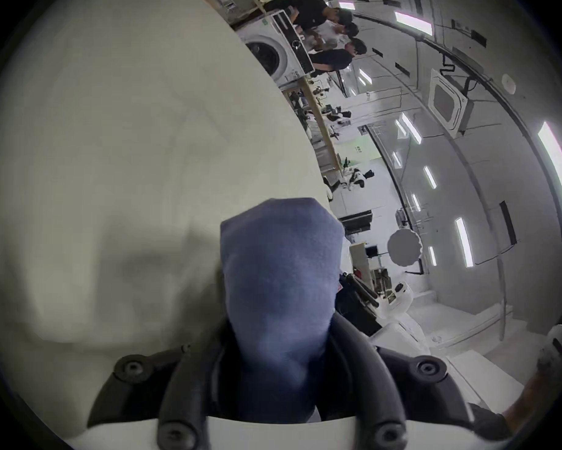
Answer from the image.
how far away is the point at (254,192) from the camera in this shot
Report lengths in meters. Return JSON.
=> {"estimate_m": 0.284}
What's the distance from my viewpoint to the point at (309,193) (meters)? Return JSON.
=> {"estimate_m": 0.651}
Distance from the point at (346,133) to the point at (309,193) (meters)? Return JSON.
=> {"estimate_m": 7.176}
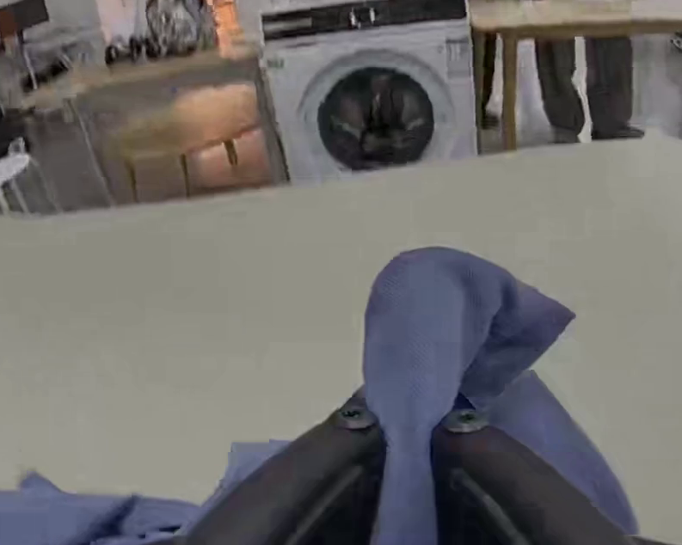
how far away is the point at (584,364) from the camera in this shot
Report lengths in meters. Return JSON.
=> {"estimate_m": 0.413}
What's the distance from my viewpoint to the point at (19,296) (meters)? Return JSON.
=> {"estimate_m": 0.658}
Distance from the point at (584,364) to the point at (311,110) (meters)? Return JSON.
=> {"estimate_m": 1.081}
